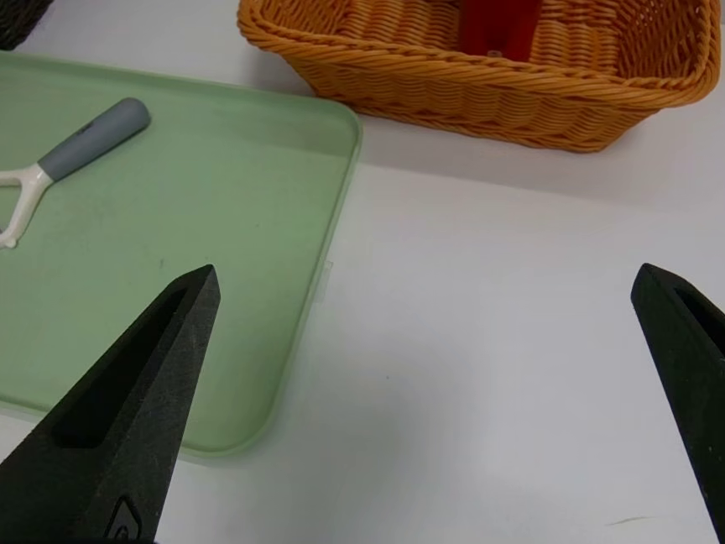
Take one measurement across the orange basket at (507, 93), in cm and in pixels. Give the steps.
Physical size ≈ 26.2 cm
Edge pixels: (299, 76), (719, 76)
Size in pixels = 719 − 299 = 420 px
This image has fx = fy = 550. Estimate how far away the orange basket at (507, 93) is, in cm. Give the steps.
Depth = focal length × physical size ÷ size in pixels = 550 × 26.2 ÷ 420 = 34.3 cm
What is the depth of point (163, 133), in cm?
41.2
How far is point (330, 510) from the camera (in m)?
0.292
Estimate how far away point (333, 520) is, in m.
0.289
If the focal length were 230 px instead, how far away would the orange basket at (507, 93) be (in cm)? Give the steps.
Depth = focal length × physical size ÷ size in pixels = 230 × 26.2 ÷ 420 = 14.3 cm
